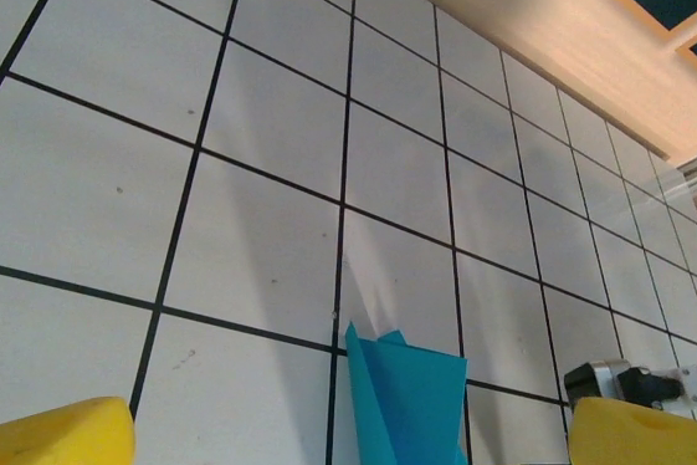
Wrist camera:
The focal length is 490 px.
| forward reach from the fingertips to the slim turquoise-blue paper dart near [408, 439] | 0.11 meters |
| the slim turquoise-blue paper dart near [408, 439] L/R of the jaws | Right |
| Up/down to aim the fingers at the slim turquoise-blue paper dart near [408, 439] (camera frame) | Down |
